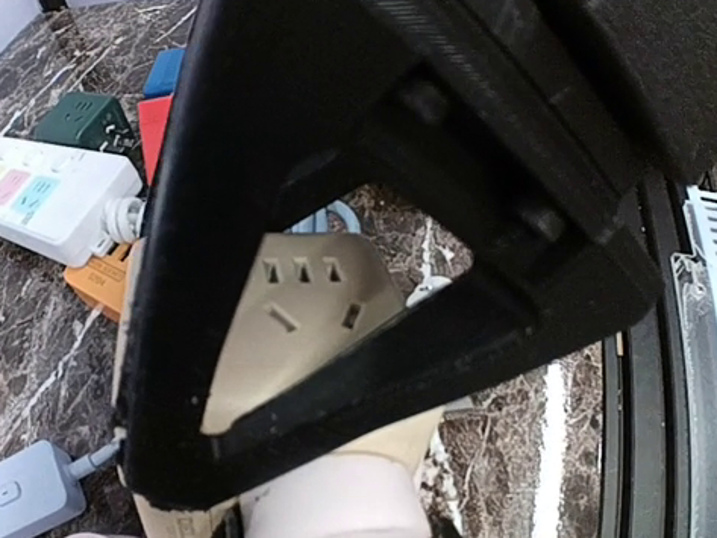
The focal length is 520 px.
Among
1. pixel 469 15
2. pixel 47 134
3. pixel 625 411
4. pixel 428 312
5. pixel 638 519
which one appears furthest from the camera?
pixel 47 134

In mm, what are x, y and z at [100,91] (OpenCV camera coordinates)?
(-260, -182, 463)

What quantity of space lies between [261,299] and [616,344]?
0.275 metres

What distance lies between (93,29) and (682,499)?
2.420 ft

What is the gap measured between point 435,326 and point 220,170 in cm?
3.8

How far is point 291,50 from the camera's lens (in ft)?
0.115

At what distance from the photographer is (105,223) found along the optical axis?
0.999 ft

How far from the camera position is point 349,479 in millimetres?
80

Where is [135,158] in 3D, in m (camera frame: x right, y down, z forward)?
(-0.184, -0.092, 0.398)

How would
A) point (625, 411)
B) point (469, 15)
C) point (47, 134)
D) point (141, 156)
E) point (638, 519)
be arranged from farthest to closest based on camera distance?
point (141, 156)
point (47, 134)
point (625, 411)
point (638, 519)
point (469, 15)

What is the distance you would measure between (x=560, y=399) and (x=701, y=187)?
8.97 inches

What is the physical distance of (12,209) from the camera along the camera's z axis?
1.002ft

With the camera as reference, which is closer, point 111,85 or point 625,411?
point 625,411

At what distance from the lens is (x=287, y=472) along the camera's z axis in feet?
0.242

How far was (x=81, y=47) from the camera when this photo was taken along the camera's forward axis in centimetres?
52.1

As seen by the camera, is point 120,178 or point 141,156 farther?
point 141,156

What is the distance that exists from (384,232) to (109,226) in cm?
17.7

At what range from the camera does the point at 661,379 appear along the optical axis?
284 millimetres

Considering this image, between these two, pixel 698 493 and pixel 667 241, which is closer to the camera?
pixel 698 493

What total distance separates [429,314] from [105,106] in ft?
1.242

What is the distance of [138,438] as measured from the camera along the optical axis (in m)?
0.063

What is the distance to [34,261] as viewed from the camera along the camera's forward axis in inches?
13.71

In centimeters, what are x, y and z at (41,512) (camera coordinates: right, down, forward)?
(-17.0, 13.3, 22.3)
